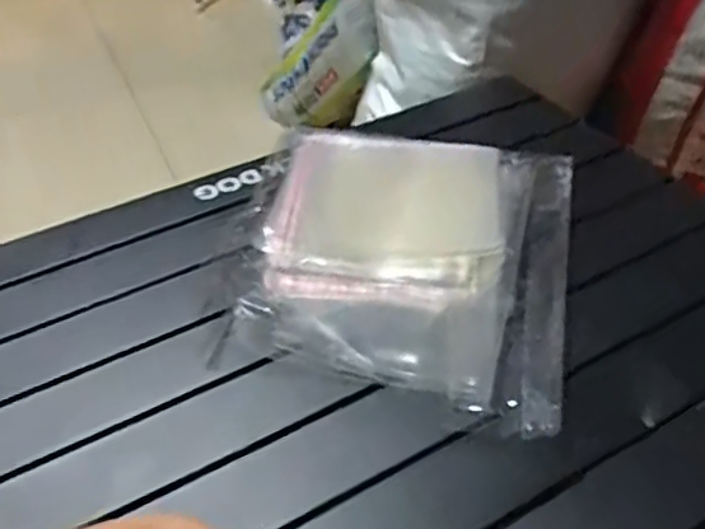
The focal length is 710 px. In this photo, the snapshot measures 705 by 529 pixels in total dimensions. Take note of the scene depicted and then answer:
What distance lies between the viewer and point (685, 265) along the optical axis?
1.759 feet

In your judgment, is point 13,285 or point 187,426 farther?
point 13,285

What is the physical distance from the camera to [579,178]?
0.617 meters

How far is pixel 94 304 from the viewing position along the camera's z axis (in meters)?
0.534

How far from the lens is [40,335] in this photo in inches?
20.10

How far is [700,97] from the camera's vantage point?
2.618 feet

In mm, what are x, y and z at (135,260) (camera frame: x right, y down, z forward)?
(-173, -4, 566)

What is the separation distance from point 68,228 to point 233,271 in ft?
0.542

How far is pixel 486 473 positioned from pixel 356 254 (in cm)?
19.4

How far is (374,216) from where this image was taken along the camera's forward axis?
580 millimetres

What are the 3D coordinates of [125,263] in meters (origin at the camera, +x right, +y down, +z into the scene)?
(-0.179, -0.001, 0.562)

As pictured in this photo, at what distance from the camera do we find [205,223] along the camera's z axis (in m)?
0.594

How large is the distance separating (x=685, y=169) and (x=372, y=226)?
19.10 inches

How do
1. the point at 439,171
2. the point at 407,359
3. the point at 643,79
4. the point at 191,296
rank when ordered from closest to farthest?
the point at 407,359, the point at 191,296, the point at 439,171, the point at 643,79

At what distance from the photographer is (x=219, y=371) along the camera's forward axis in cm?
47.4

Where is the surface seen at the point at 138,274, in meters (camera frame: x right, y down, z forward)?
(-0.166, 0.007, 0.550)

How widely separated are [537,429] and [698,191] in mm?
553

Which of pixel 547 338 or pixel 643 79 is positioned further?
pixel 643 79

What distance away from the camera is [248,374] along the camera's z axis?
47.5 cm

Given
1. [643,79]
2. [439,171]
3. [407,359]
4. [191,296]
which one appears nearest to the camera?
[407,359]

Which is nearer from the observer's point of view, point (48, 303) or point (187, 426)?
point (187, 426)

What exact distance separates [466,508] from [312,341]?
0.509 feet

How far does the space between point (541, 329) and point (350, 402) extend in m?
0.140
